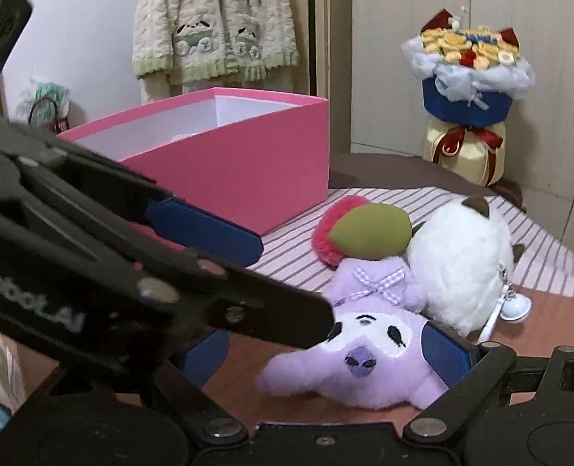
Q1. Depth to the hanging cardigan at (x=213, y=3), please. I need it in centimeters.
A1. 89.8

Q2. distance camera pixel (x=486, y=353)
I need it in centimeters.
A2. 8.6

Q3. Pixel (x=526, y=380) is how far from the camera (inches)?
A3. 2.9

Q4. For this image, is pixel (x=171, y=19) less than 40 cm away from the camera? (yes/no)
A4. No

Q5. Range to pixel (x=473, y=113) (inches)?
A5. 23.0

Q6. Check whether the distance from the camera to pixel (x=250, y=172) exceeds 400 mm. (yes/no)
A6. No

